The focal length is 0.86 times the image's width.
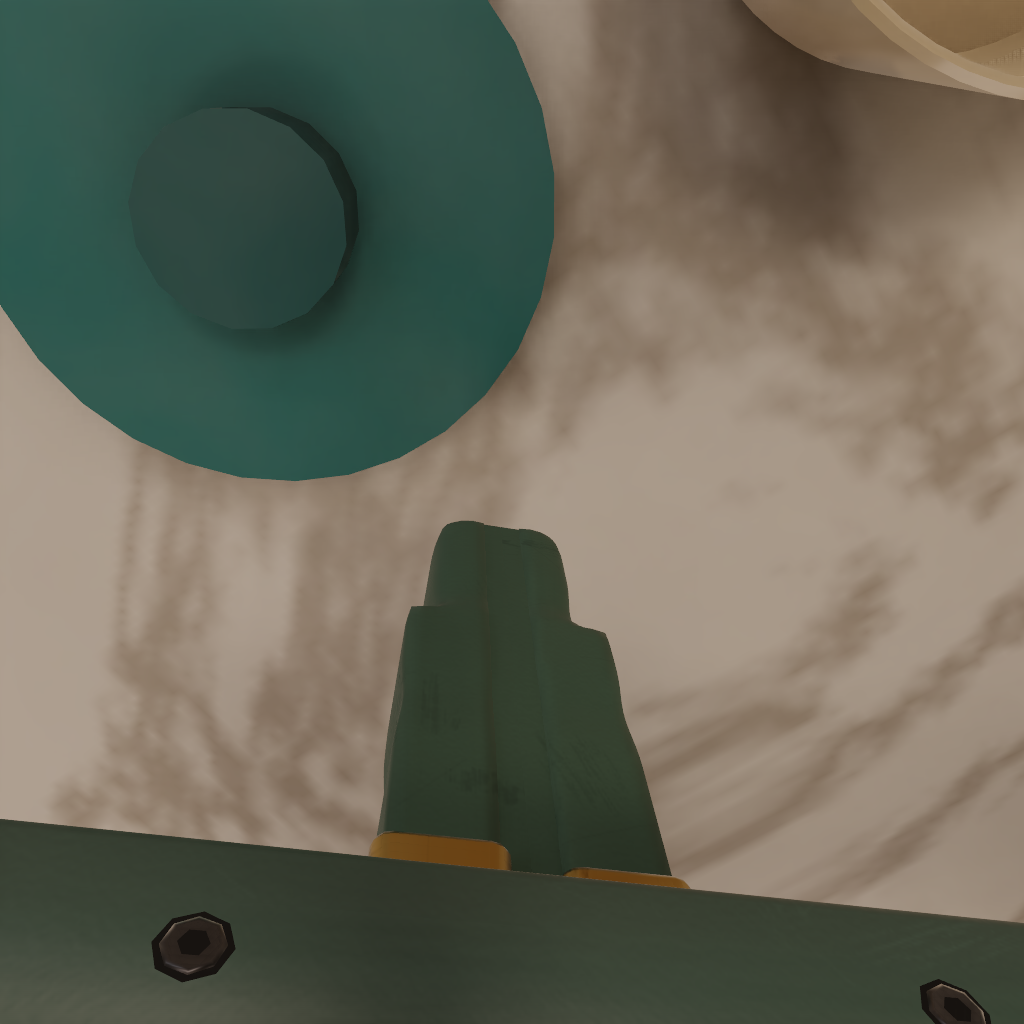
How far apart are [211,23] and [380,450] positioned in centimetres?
8.3

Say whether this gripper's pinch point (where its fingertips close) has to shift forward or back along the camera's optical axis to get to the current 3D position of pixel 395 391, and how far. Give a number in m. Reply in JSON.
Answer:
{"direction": "forward", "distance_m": 0.031}

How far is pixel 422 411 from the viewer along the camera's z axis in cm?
18.5

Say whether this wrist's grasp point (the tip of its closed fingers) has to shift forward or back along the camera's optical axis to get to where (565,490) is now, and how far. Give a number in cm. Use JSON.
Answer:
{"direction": "forward", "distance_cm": 5.1}

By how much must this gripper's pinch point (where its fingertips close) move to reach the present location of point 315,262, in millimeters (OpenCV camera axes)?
(-30, -54, 1)

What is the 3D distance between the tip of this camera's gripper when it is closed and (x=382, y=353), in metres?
0.055

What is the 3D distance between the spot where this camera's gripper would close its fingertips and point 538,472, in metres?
0.054

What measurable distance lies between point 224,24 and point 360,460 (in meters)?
0.083

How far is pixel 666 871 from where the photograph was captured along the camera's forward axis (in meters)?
0.085

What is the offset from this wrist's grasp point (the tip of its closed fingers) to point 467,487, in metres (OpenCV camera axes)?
(-0.006, -0.017, 0.050)

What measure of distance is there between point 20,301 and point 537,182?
0.335ft

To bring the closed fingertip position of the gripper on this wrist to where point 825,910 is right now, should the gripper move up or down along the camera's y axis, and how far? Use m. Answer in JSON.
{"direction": "down", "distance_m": 0.019}

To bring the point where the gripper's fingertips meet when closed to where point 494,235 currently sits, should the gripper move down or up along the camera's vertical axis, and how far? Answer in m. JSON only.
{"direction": "up", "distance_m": 0.064}

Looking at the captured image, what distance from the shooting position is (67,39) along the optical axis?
154mm

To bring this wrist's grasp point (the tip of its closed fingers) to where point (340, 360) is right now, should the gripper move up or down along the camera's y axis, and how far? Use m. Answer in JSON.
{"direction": "up", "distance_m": 0.042}

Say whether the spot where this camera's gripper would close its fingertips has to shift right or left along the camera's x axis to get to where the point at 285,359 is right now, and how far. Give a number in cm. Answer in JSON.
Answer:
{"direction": "left", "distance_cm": 4.2}

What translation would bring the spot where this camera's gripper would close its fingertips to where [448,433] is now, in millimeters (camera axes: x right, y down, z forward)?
(-10, -28, 44)

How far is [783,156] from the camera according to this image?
0.575 ft

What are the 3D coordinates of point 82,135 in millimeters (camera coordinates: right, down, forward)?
(-77, -68, 160)

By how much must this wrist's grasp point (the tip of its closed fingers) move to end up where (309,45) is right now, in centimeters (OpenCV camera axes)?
(-3.2, -9.3, 0.4)
